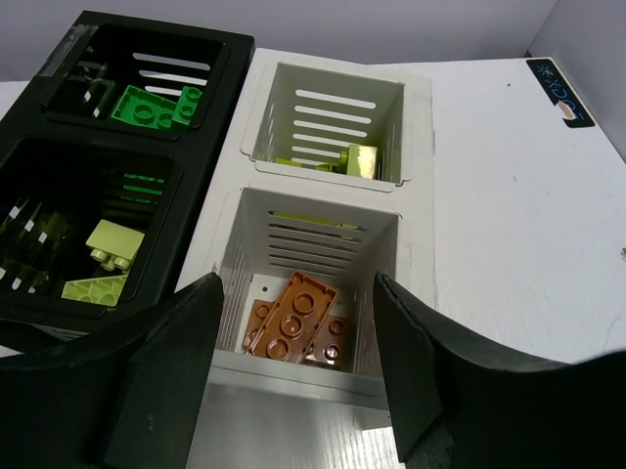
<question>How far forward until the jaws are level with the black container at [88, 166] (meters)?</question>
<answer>Approx. 0.073 m.</answer>
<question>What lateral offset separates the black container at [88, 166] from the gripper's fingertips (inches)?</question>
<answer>My estimate is 4.4 in left.</answer>
